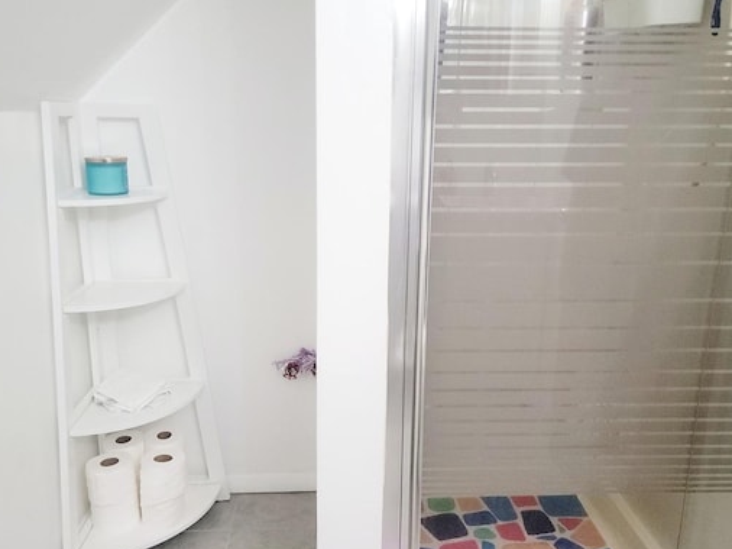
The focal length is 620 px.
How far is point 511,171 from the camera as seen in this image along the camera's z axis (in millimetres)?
1122

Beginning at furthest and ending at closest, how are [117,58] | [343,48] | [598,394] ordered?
[117,58] → [598,394] → [343,48]

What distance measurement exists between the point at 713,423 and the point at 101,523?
172cm

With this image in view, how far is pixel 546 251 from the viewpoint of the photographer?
1.18m

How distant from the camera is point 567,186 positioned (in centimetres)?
114

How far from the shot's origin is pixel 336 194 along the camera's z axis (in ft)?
3.67

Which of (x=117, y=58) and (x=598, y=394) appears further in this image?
(x=117, y=58)

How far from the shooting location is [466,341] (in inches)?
47.7

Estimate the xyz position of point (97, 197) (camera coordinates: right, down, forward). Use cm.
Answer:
(-77, -22, 178)

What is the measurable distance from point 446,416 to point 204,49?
137 centimetres

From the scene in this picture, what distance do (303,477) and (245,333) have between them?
58 centimetres

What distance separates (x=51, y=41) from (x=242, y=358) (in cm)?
115

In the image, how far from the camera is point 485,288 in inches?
46.7

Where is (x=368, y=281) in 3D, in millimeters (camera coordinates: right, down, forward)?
(4, 13, 1160)

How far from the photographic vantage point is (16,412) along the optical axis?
5.10 ft

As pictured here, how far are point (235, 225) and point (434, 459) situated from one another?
112 cm

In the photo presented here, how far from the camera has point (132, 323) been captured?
6.89ft

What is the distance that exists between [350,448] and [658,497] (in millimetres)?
694

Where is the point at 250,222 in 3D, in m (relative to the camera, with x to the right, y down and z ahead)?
(-0.38, -0.17, 2.05)

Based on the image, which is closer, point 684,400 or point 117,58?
point 684,400

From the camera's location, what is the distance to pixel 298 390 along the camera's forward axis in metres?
2.20

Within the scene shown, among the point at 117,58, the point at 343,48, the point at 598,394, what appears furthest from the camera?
the point at 117,58
